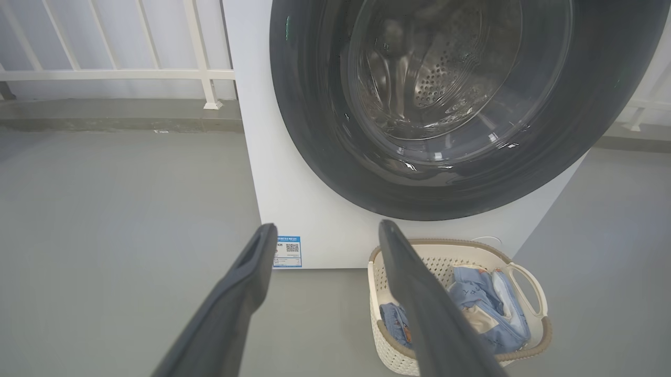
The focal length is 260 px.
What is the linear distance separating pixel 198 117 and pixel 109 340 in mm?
850

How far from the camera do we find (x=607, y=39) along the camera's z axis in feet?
0.971

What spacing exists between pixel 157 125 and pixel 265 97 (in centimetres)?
101.9

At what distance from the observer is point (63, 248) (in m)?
0.615

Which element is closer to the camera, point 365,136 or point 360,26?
point 360,26

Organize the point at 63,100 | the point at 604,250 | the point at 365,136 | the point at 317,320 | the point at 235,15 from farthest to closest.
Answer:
the point at 63,100
the point at 604,250
the point at 317,320
the point at 365,136
the point at 235,15

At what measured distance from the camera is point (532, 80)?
368 mm

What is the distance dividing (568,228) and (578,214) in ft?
0.318

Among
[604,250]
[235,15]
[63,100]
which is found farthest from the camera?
[63,100]

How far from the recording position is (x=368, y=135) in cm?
39.4

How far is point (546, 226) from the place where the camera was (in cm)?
75.2

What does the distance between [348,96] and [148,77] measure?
3.542 feet

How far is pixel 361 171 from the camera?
0.397m

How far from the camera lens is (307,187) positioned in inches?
17.20

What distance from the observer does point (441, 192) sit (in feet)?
1.394

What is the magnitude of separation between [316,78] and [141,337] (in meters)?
0.567

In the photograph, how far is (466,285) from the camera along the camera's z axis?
49.0 centimetres

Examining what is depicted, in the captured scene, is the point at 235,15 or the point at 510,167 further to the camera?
the point at 510,167

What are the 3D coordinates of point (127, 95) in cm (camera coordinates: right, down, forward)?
(-94.5, -38.9, 115.2)

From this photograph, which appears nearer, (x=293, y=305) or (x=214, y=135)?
(x=293, y=305)

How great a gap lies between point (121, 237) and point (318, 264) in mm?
527

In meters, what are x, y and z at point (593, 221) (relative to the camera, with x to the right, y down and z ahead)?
(0.819, 0.132, 0.778)

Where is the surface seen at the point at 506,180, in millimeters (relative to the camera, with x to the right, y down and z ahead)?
(275, 1, 406)
